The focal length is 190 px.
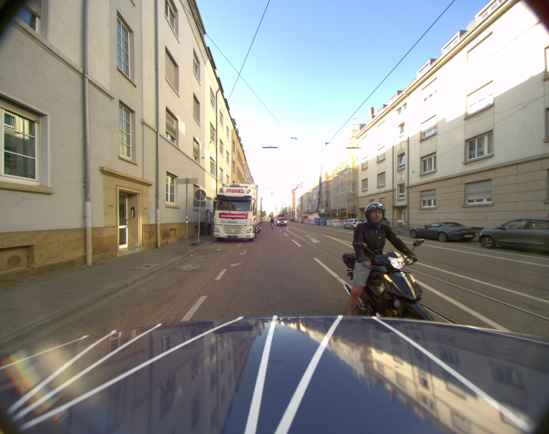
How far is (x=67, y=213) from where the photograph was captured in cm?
508

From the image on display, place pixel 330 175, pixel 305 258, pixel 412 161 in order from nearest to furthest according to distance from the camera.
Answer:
pixel 305 258 < pixel 412 161 < pixel 330 175

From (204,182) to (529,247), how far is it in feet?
62.3

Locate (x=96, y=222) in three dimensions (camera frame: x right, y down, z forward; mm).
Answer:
(-5525, 97, 5955)

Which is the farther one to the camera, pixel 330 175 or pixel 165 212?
pixel 330 175

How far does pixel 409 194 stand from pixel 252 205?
17343 millimetres

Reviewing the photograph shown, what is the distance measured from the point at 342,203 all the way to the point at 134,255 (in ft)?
101

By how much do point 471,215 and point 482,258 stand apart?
8.75 meters

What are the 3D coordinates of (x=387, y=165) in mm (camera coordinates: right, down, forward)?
(13698, -6605, 23602)

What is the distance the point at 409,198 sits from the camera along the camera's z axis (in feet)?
65.1

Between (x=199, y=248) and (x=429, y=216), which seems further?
(x=429, y=216)

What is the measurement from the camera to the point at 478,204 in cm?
1368

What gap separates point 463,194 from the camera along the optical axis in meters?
14.5

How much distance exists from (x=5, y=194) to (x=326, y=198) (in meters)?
42.0

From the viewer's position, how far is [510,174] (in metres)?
11.6

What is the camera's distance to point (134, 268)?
19.5 ft

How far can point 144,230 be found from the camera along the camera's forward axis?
8.20m

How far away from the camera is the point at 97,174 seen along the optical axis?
19.5ft

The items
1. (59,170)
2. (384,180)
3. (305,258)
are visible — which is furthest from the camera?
(384,180)

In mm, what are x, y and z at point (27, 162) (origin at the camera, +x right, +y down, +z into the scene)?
(-5938, -1363, 4608)

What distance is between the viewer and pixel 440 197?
16416 mm

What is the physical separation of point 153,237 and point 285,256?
608 centimetres
